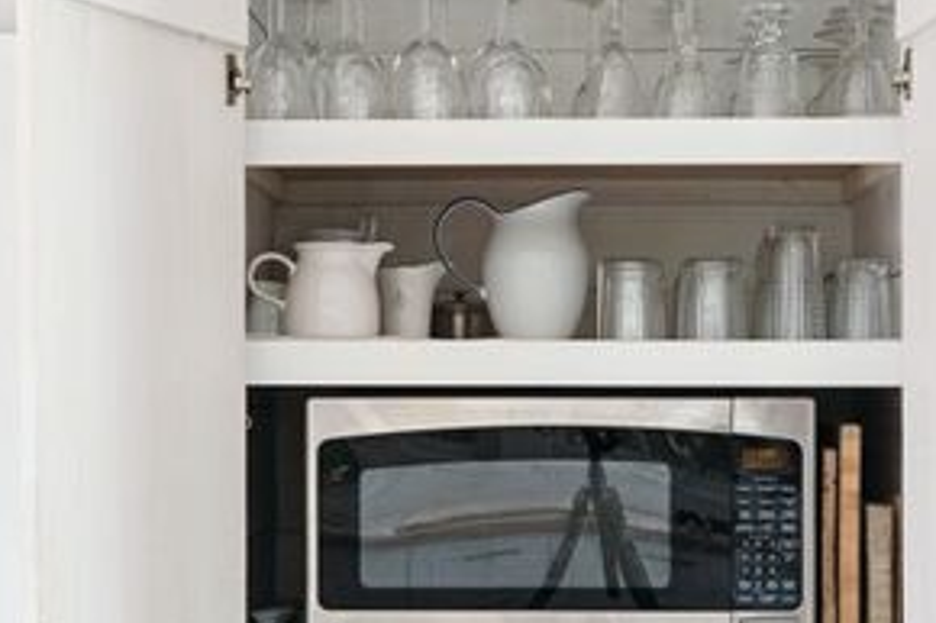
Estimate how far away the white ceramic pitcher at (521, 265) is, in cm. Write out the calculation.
Edge pixels: (434, 246), (587, 246)
Physical size ~ 17.5 cm
Size in the image = 587 - 434 = 153 px
Focal length ~ 2190 px
Depth = focal length * physical size / size in the image = 2190 * 17.5 / 153 = 250.5 cm
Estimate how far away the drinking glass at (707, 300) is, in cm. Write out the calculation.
Edge pixels: (711, 257), (711, 344)
Physical size ~ 9.9 cm
Size in the image = 344 - 257 = 87 px
Depth = focal length * physical size / size in the image = 2190 * 9.9 / 87 = 249.2 cm
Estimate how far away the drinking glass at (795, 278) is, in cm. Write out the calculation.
Edge pixels: (791, 226), (791, 343)
Physical size ~ 13.1 cm
Size in the image = 343 - 226 = 117 px
Depth = focal length * physical size / size in the image = 2190 * 13.1 / 117 = 245.2 cm
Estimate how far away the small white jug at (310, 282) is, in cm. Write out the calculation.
Edge pixels: (246, 287), (379, 287)
Physical size ~ 14.8 cm
Size in the image = 379 - 246 = 133 px
Depth = focal length * physical size / size in the image = 2190 * 14.8 / 133 = 243.7 cm
